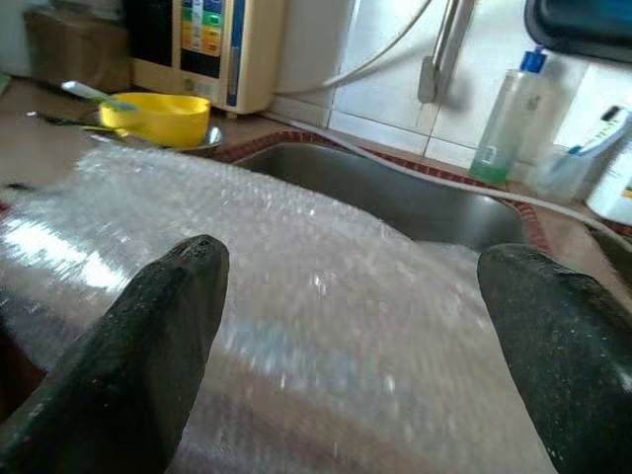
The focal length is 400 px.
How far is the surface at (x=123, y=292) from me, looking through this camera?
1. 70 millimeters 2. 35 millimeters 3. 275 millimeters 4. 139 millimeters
1. 70 millimeters
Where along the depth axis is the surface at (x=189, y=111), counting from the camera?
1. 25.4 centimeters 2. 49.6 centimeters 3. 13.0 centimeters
2. 49.6 centimeters
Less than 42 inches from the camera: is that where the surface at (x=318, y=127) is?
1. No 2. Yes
2. Yes
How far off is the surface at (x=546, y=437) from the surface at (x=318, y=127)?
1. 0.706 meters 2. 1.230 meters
1. 0.706 meters
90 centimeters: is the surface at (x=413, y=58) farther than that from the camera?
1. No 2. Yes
1. No
